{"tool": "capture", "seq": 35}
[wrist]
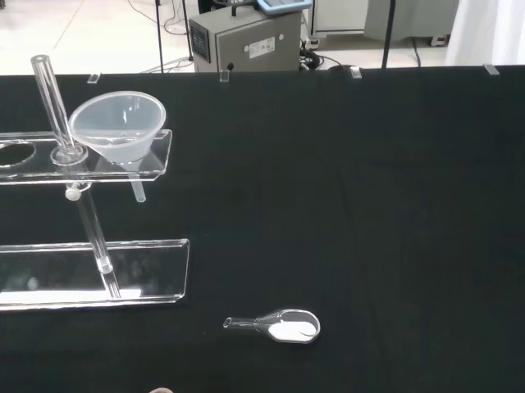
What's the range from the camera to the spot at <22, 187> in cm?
75 centimetres
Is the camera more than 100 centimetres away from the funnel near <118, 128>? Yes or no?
no
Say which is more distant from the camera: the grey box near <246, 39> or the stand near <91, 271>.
the grey box
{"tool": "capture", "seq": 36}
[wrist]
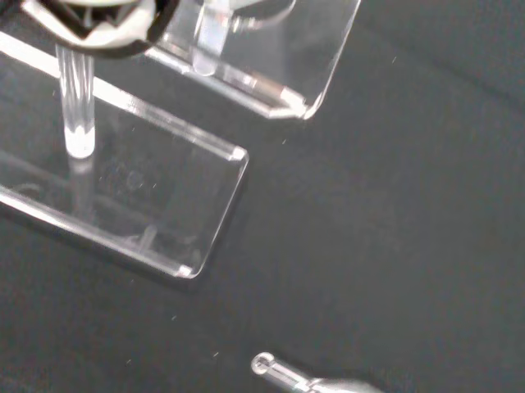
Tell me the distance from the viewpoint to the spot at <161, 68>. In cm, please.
37 centimetres
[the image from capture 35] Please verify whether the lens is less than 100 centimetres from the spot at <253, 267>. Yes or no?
yes
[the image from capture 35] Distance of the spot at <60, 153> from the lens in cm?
49 centimetres
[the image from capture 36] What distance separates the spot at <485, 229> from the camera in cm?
41 centimetres
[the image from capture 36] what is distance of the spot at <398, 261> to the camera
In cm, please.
37 centimetres
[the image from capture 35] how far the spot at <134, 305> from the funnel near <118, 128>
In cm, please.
21 centimetres
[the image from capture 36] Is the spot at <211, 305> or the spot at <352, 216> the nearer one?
the spot at <211, 305>
